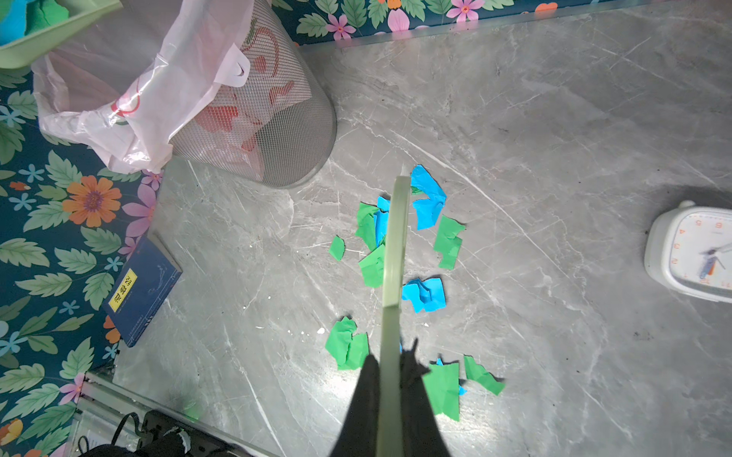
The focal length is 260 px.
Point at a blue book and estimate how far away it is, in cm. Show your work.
Pixel: (143, 292)
Endpoints: (114, 326), (165, 247)
Size in pixels = √((165 − 114)² + (326 − 247)²) = 94 px
Actual size ≈ 19.5 cm
Distance = focal length × actual size / size in pixels = 260 × 19.5 / 94 = 53.9 cm
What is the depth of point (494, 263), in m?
0.371
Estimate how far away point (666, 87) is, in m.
0.347
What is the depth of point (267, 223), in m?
0.502
